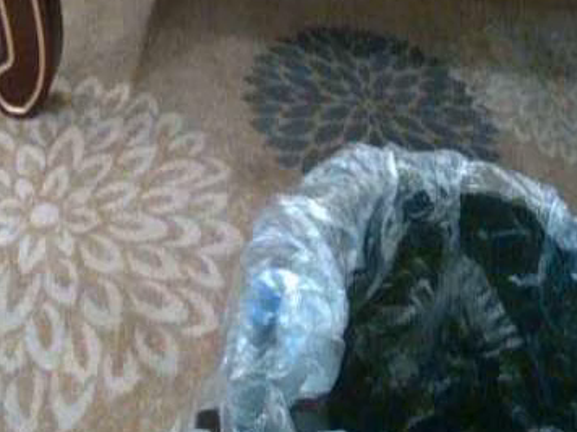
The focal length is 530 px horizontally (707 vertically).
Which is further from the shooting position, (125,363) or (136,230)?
(136,230)

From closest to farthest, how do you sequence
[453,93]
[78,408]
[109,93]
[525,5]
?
[78,408] → [109,93] → [453,93] → [525,5]

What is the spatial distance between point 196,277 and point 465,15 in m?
0.731

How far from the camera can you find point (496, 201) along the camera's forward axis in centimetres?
26.5

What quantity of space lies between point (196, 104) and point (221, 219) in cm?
18.9

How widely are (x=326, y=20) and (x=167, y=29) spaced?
0.946 feet

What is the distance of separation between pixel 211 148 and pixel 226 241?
0.140 meters

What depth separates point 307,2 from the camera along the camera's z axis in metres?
1.001

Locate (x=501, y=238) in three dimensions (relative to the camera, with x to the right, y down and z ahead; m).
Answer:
(0.103, 0.009, 0.267)

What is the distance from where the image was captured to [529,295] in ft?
0.895

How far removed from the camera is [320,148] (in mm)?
756

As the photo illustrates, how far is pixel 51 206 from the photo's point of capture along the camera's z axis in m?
0.602

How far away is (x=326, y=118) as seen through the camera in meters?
0.795

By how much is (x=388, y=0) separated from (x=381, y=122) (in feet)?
1.040

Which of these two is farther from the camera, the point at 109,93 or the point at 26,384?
the point at 109,93

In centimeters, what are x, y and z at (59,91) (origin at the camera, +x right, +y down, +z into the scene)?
(-33.5, -13.7, 74.0)

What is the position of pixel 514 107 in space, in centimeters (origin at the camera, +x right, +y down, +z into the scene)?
(35.9, -13.0, 89.2)

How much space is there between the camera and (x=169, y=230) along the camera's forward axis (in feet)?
2.013

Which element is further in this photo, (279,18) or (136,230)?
(279,18)

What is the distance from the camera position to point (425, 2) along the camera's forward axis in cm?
107.1

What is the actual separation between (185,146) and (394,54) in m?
0.417

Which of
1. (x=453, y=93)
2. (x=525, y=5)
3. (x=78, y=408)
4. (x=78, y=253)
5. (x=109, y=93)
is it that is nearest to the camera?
(x=78, y=408)

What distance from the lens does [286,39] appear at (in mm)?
913
